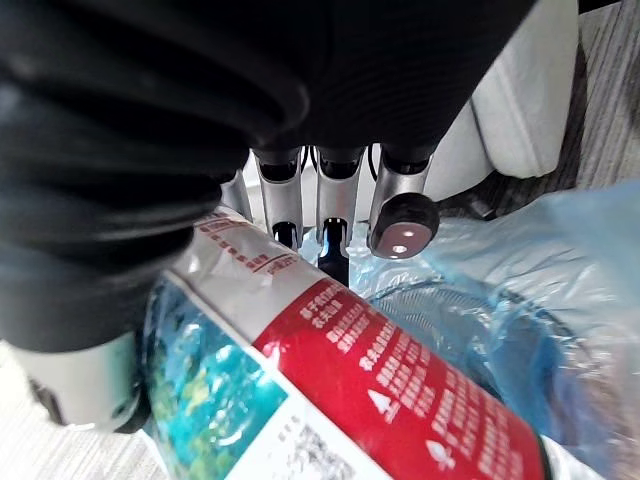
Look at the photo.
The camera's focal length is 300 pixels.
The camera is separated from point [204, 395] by 2.7 in.
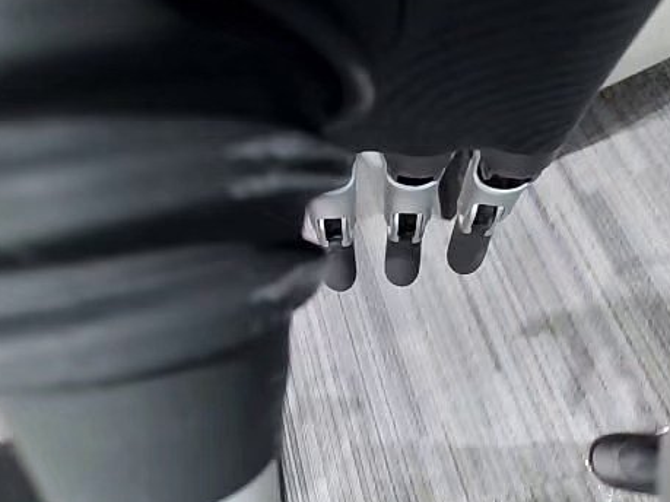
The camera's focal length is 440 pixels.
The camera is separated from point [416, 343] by 24.4 in.
